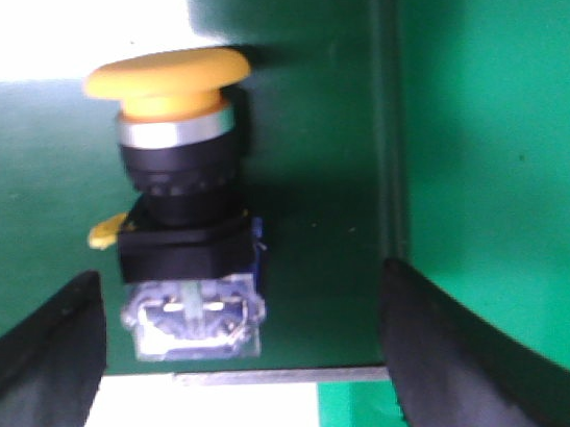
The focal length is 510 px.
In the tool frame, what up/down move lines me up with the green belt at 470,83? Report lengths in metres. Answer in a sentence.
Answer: The gripper's vertical error to the green belt at 470,83, expressed in its own frame, is 0.029 m up.
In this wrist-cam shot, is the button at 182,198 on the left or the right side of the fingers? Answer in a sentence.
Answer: To grasp the button at 182,198, the jaws have to slide left.
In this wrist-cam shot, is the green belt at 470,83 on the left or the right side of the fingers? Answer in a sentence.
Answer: To grasp the green belt at 470,83, the jaws have to slide right.
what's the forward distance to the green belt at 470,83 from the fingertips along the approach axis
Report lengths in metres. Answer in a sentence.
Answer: Measured along the approach axis, the fingertips are short of the green belt at 470,83 by 0.105 m.
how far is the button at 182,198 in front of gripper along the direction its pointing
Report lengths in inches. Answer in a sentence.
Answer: The forward distance from the fingertips along the tool axis to the button at 182,198 is 0.7 in.
